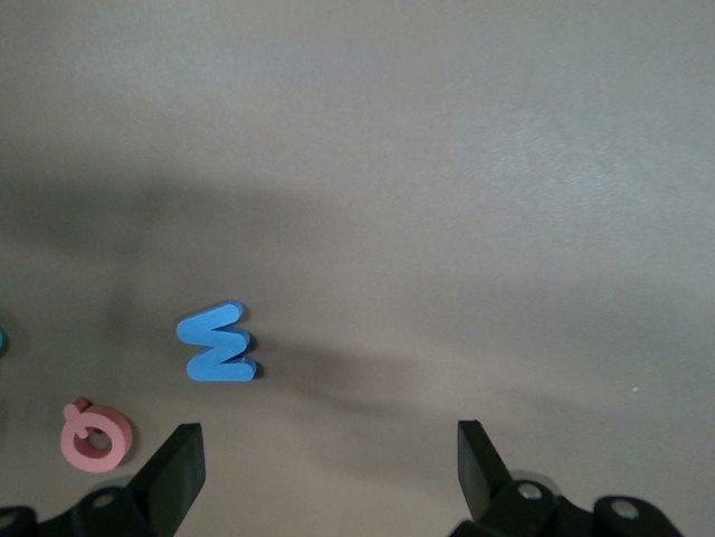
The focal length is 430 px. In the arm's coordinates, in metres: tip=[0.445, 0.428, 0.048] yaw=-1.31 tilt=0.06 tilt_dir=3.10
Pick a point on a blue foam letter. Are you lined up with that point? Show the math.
Blue foam letter: pixel (207, 329)
Going straight down, the gripper lands at: (339, 373)
Offset right in the image ≈ -0.062 m
Offset up in the image ≈ 0.025 m
Image right, in the arm's axes = (cos(yaw), sin(yaw)) = (cos(-1.31), sin(-1.31)) = (0.258, -0.966)
Image up, in the arm's axes = (-sin(yaw), cos(yaw)) = (0.966, 0.258)
Move = offset right × image right + offset up × image up = -0.062 × (0.258, -0.966) + 0.025 × (0.966, 0.258) = (0.008, 0.066) m
Target = tip + move = (0.445, 0.428) + (0.008, 0.066) = (0.453, 0.494) m
Distance to move = √(0.008² + 0.066²) = 0.066 m
Lined up (within 0.02 m)? 0.066 ≥ 0.02, so no
